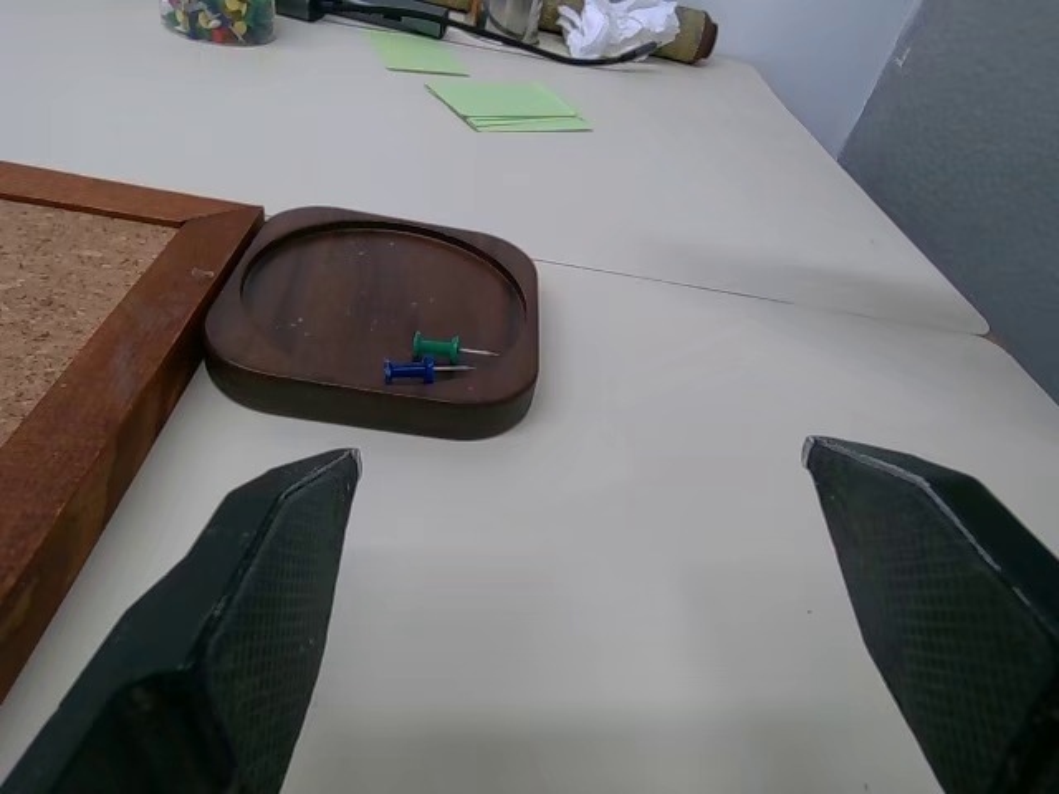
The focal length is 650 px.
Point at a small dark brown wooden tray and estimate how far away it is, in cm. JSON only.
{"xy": [333, 399], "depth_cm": 16.4}
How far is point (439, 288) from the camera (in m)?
0.21
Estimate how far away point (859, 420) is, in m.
0.22
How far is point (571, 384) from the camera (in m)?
0.20
